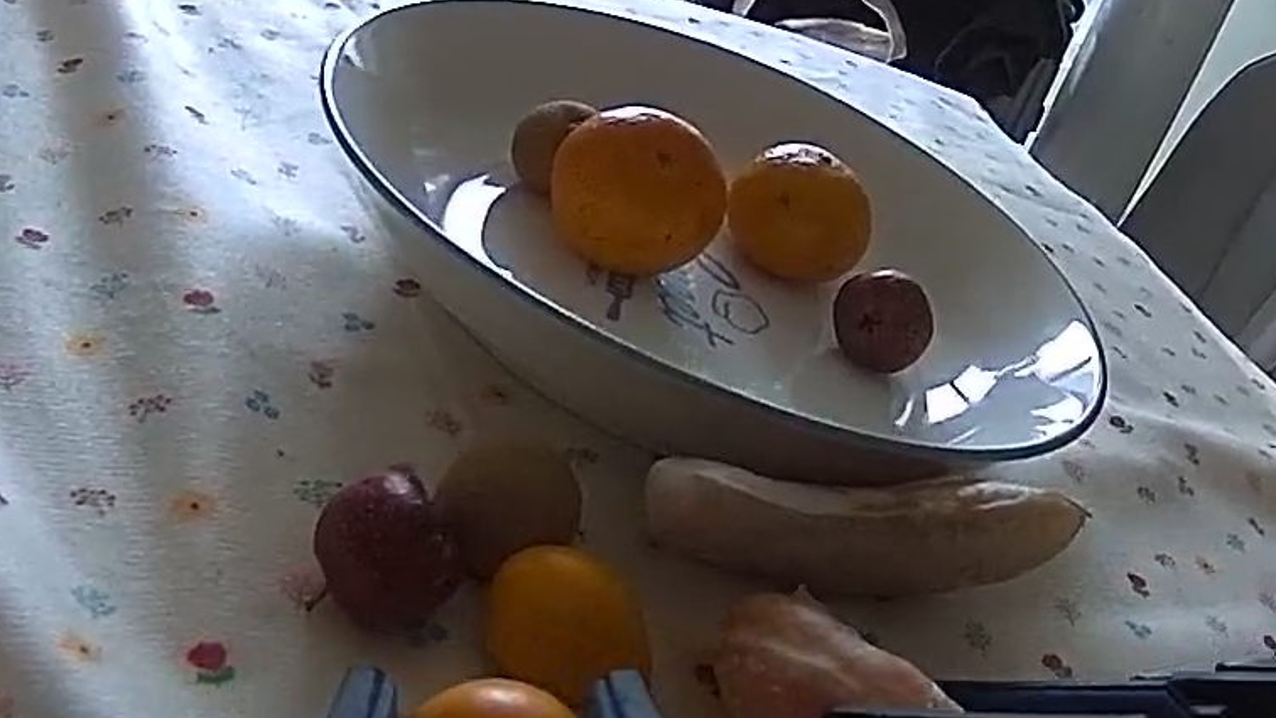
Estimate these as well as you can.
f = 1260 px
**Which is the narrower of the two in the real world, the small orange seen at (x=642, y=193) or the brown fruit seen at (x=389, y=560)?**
brown fruit

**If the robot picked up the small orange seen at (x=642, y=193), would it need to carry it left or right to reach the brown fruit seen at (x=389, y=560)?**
left

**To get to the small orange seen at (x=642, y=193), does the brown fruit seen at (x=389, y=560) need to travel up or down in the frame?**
up

